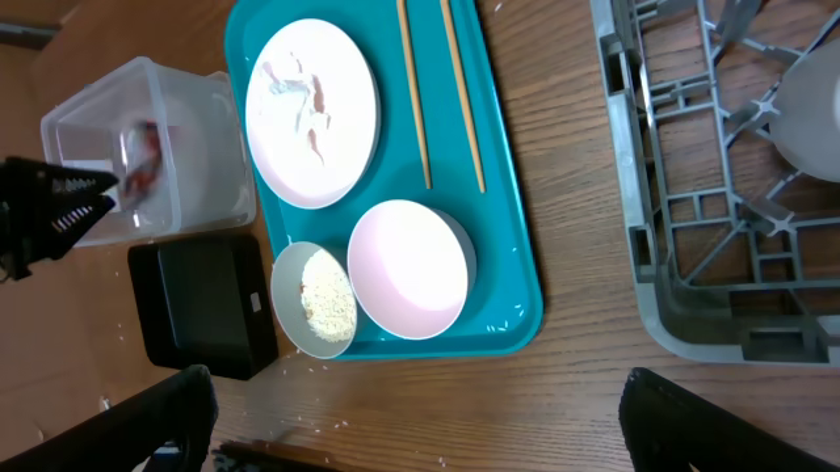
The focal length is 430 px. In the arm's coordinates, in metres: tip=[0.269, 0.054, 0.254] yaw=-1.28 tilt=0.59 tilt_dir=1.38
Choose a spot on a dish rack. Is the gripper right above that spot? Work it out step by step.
Dish rack: pixel (683, 262)
Going straight down, the gripper lands at: (599, 231)
Error right in the picture ≈ 0.054 m
Error up in the picture ≈ -0.014 m
Picture right, in the arm's axes = (cos(yaw), sin(yaw)) = (cos(-1.28), sin(-1.28)) = (0.287, -0.958)
Picture up, in the arm's axes = (-sin(yaw), cos(yaw)) = (0.958, 0.287)
Move = error right × picture right + error up × picture up = 0.054 × (0.287, -0.958) + (-0.014) × (0.958, 0.287) = (0.002, -0.056) m
Target = tip + move = (0.269, 0.054) + (0.002, -0.056) = (0.271, -0.002) m
Length of the move = √(0.002² + (-0.056)²) = 0.056 m
Lined up (within 0.02 m)? 0.056 ≥ 0.02, so no
